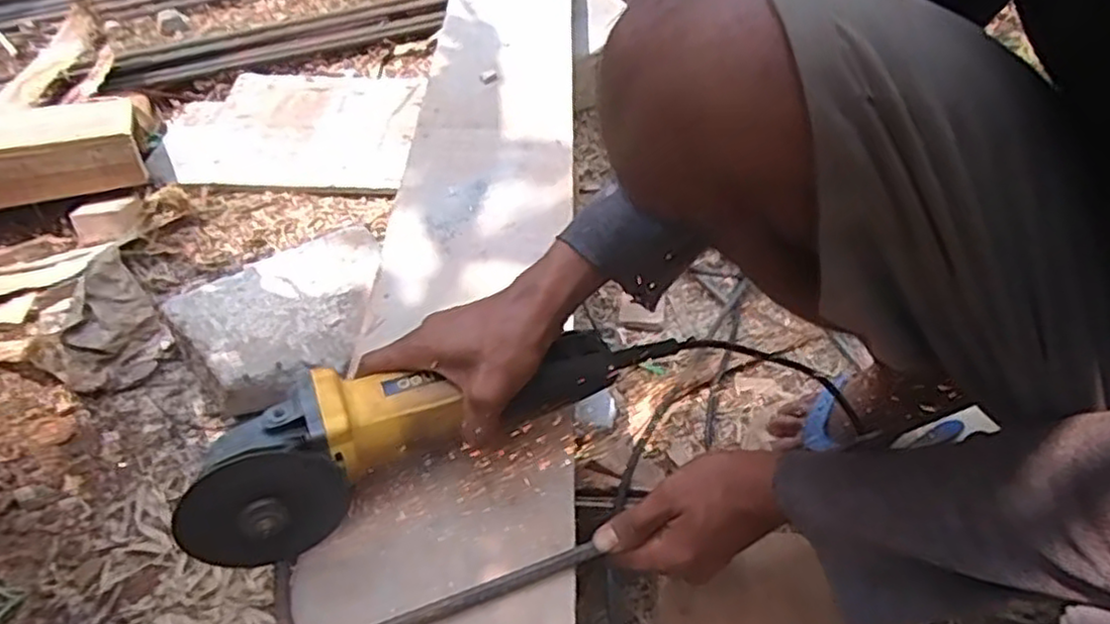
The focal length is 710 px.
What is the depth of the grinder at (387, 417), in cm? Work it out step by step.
Opposite edges: (179, 549), (588, 329)
True span ~ 31.7 cm
Apparent span = sqrt((588 - 179)**2 + (549 - 329)**2) = 464 px
Depth = focal length * true span / apparent span = 710 * 31.7 / 464 = 48.5 cm
